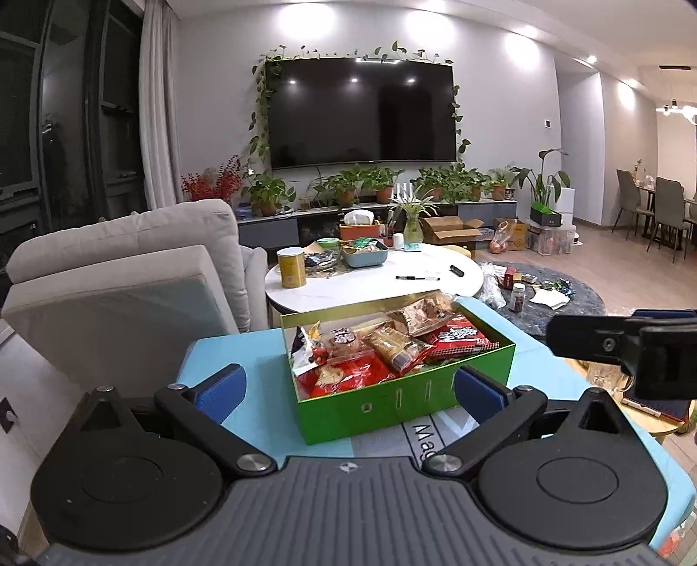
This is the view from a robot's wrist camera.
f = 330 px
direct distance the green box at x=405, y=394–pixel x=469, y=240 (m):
2.25
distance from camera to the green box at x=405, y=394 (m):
0.34
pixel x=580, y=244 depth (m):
2.85
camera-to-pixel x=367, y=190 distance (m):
2.51
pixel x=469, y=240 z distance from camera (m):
2.36
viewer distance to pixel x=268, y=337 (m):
0.57
